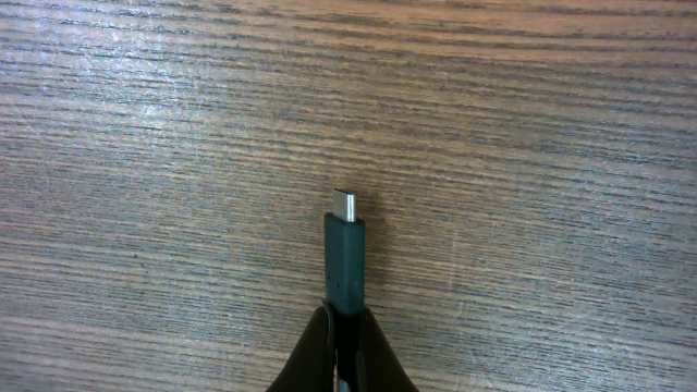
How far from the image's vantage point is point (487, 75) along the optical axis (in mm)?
82

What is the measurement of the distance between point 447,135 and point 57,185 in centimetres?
10.4

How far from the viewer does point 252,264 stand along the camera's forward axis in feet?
0.313

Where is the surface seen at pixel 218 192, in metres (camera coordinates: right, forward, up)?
(-0.033, 0.092, 0.001)

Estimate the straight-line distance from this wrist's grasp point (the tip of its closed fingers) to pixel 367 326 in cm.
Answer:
1.7

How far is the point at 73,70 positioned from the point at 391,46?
0.079 m

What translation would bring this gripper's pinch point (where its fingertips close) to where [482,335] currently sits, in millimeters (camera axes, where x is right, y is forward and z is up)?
(38, 1, -4)

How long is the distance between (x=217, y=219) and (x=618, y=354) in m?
0.113

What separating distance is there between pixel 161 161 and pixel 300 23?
0.049 m

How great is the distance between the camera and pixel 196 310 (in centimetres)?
10.0

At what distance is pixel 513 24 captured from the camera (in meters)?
0.080

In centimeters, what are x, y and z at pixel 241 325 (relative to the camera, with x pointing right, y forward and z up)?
(-2.9, 10.0, -3.7)

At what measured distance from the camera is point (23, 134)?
0.302 feet

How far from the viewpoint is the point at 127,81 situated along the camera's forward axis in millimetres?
88

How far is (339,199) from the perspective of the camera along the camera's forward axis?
0.288ft

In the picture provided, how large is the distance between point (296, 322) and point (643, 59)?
0.107 m

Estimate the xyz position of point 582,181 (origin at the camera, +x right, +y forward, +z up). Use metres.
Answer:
(0.058, 0.086, 0.003)

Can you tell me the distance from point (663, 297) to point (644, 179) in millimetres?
32

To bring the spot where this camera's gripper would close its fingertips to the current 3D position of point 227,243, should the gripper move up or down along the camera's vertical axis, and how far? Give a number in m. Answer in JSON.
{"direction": "up", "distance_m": 0.022}

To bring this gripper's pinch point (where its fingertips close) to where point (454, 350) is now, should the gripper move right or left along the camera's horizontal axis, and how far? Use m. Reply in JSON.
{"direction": "right", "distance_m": 0.030}

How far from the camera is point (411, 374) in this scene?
0.326 feet

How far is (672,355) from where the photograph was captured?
9.3 cm
